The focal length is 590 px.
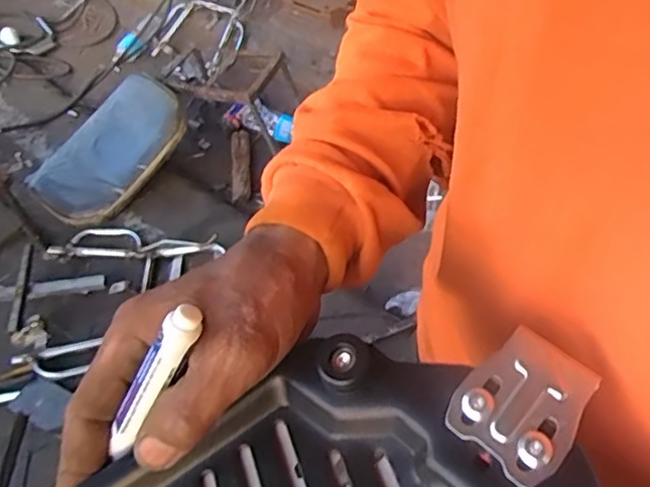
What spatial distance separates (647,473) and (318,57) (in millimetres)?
1980

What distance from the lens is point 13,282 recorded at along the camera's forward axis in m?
1.528

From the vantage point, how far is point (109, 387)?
0.270 metres

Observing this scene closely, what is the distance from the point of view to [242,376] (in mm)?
249

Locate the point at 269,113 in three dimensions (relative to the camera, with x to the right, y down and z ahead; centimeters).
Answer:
(-18.3, -44.6, 197.1)

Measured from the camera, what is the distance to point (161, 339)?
0.823ft

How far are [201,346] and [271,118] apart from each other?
178.0 cm

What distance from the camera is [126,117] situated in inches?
69.42

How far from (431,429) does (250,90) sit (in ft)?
5.313

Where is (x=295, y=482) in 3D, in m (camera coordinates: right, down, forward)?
(-0.011, 0.098, 0.261)

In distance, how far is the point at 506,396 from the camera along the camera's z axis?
0.243 m

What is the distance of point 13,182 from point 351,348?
1.823m

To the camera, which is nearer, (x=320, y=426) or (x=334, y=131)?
(x=320, y=426)

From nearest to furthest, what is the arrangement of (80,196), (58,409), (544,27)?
1. (544,27)
2. (58,409)
3. (80,196)

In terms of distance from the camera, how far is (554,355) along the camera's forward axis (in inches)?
9.64

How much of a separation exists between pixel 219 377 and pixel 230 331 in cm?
1.8

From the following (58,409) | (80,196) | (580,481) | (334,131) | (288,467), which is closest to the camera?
(580,481)

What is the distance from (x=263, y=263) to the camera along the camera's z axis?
0.273 m

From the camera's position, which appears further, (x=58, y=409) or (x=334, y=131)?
(x=58, y=409)

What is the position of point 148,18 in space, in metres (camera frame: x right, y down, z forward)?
(-0.720, -0.930, 2.380)

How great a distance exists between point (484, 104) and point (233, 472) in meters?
0.187

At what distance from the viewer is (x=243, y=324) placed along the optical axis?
0.828 ft
